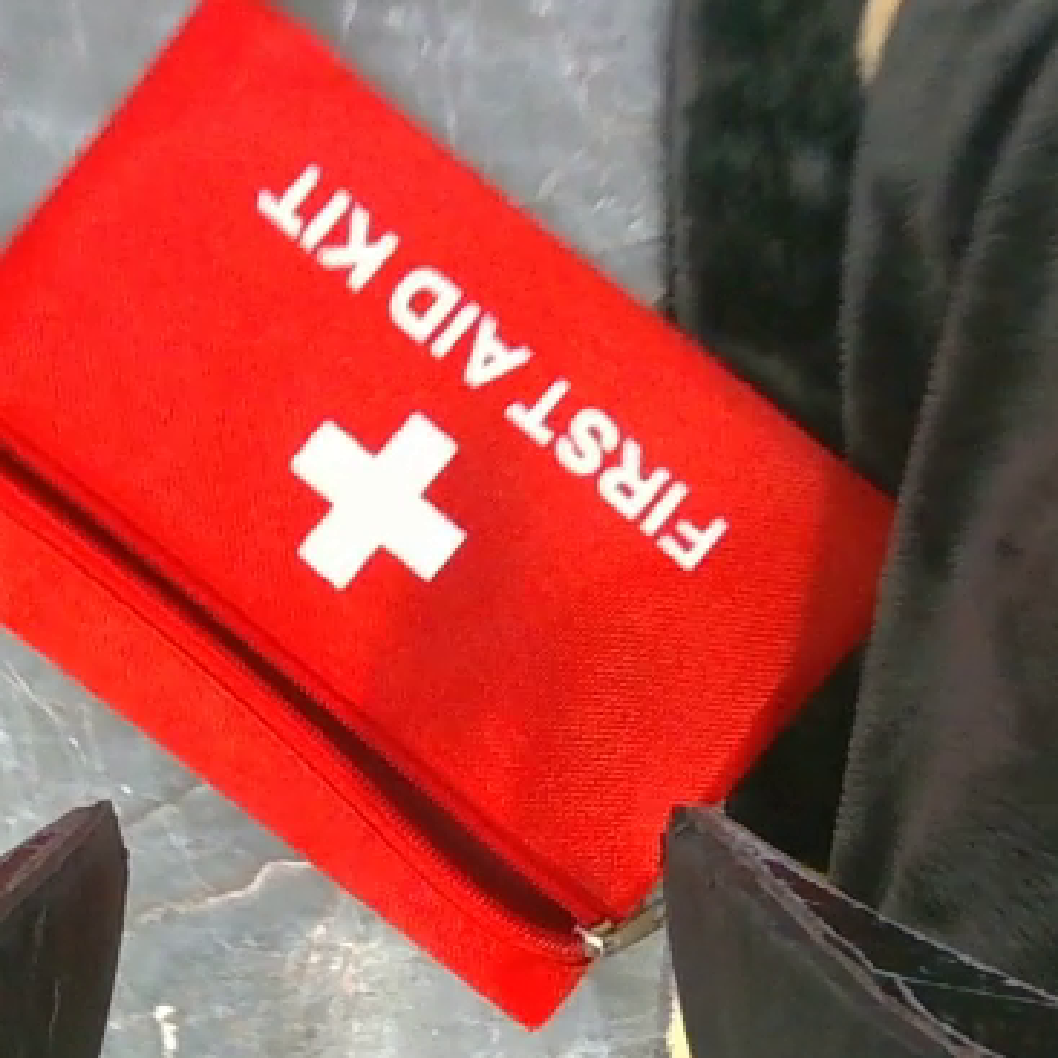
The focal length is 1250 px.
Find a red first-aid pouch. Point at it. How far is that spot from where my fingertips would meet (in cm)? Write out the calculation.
Where the fingertips would meet: at (390, 831), depth ~ 15.0 cm
Red first-aid pouch: at (312, 456), depth ~ 24.7 cm
Forward = object depth - fingertip depth = 24.7 - 15.0 = 9.7 cm
Right of the fingertips ~ -1.6 cm
Down from the fingertips ~ -6.3 cm
Total distance = sqrt(forward**2 + right**2 + down**2) = sqrt(9.7**2 + (-1.6)**2 + (-6.3)**2) = 11.7 cm
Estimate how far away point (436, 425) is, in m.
0.25
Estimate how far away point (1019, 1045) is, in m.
0.08
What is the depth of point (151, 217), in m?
0.24
